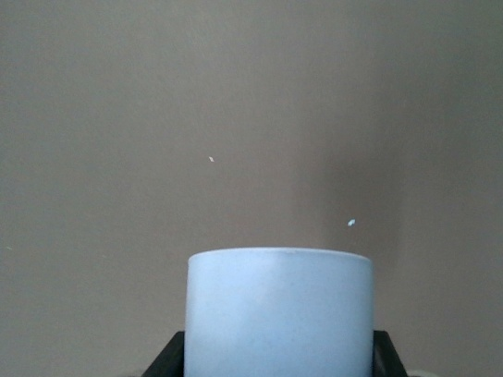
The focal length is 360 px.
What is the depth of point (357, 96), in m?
0.36
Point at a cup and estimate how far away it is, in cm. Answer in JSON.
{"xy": [280, 318], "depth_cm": 10.7}
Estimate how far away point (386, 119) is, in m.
0.36
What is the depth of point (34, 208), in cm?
34.0
